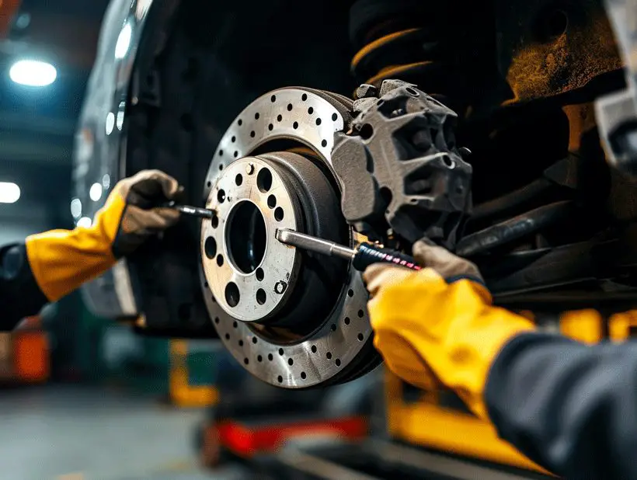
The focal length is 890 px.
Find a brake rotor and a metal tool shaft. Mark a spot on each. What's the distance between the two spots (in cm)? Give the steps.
Brake rotor: pixel (269, 274), depth ≈ 94.5 cm
Metal tool shaft: pixel (314, 244), depth ≈ 88.3 cm
Offset in the image plane ≈ 5.7 cm
Depth offset = 94.5 - 88.3 = 6.2 cm
Total distance = √(offset in the image plane² + depth offset²) = √(5.7² + 6.2²) = 8.4 cm
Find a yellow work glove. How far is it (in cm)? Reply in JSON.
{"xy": [438, 322], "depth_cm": 76.8}
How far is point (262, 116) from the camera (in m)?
1.018
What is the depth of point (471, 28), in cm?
102.9
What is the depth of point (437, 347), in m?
0.758
